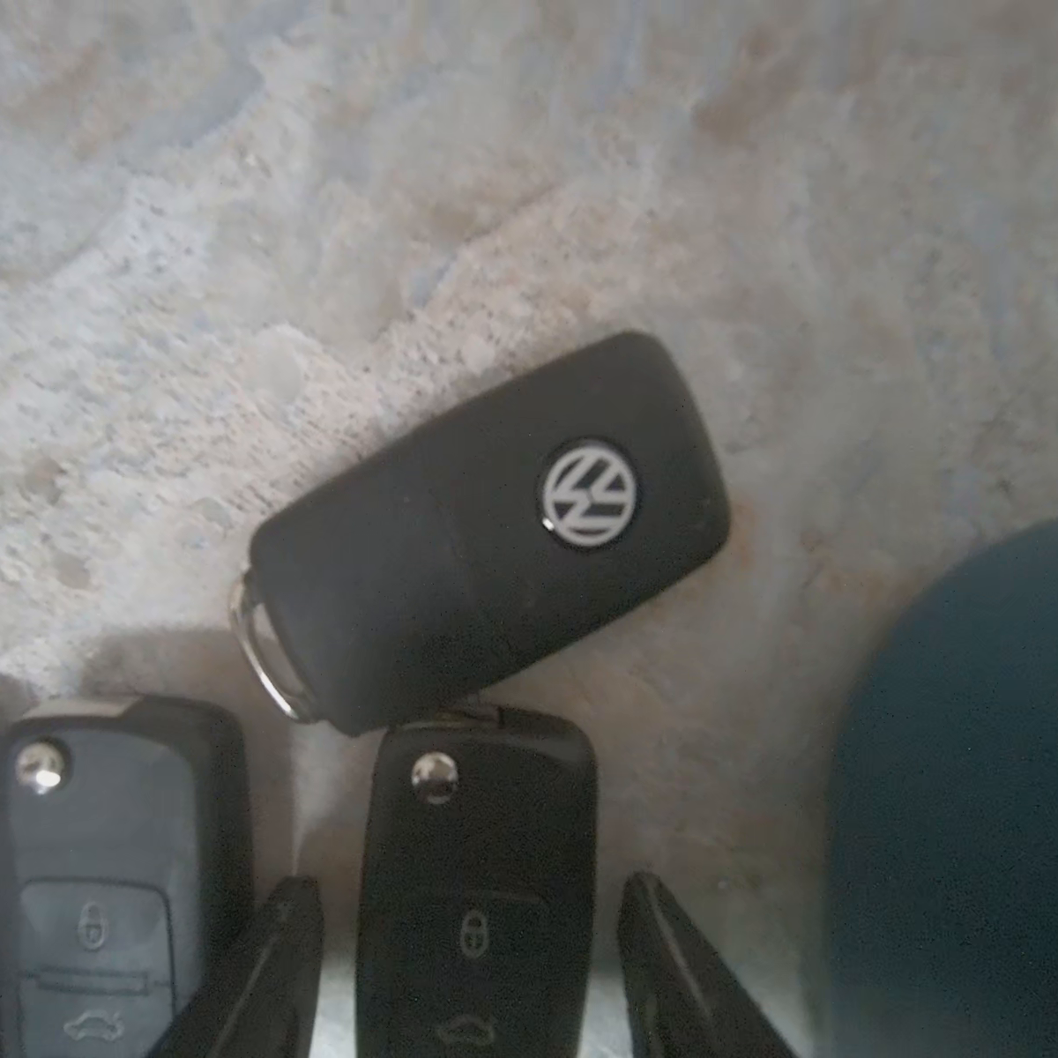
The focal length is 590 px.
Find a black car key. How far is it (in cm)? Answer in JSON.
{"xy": [483, 813], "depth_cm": 7.9}
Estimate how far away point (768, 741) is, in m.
0.10
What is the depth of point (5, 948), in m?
0.09
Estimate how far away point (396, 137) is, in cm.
9.2
